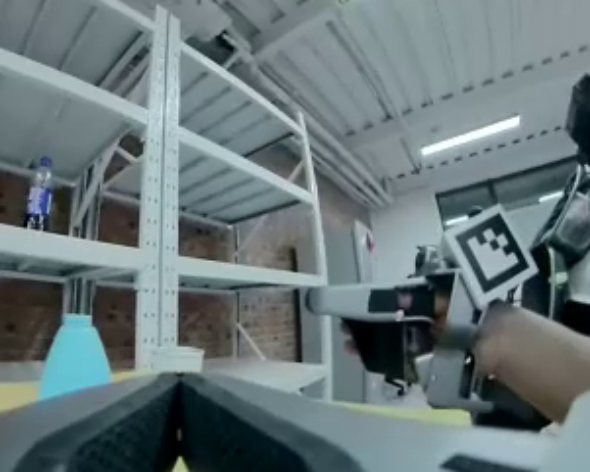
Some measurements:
<question>Check whether the distance from the camera to the surface at (x=204, y=128) exceeds 100 centimetres.</question>
<answer>yes</answer>
<question>Checking: how far is the surface at (x=195, y=173) from my camera right now? (Unit: centimetres)</question>
<answer>111.8 centimetres</answer>
<question>depth of the surface at (x=369, y=93)
(Unit: centimetres)</question>
<answer>292.3 centimetres</answer>
<question>As seen in the photo, which lies farther from the camera: the surface at (x=302, y=196) or the surface at (x=10, y=112)?</question>
<answer>the surface at (x=302, y=196)</answer>
